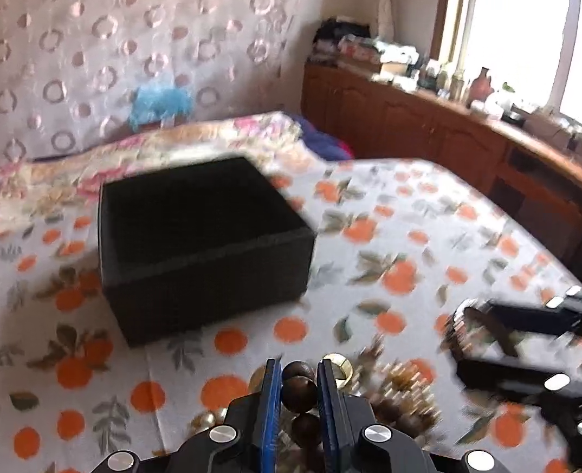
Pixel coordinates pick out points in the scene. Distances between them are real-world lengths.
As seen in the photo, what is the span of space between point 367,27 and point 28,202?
2084 mm

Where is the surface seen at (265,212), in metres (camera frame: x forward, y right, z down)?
(0.257, -0.020, -0.019)

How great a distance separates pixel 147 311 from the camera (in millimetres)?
170

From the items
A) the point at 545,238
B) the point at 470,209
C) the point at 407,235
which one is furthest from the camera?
the point at 545,238

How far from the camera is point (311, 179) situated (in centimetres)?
37.7

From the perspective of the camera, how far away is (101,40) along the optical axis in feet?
4.639

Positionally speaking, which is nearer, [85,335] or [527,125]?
[85,335]

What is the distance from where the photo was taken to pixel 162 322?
180mm

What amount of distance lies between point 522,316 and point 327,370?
0.430 ft

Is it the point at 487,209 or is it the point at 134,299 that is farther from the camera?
the point at 487,209

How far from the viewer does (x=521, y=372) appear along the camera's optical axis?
10.6cm

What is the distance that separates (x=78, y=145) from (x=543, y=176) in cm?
234.8

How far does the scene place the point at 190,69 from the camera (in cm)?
179.7

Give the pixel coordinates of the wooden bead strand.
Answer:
(298, 390)

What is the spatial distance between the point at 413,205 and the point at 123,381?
32.7 cm

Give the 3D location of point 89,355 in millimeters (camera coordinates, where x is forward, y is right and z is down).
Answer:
(173, -128, 70)

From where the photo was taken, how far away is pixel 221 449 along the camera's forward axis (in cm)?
6.6

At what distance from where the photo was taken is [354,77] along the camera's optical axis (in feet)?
5.680
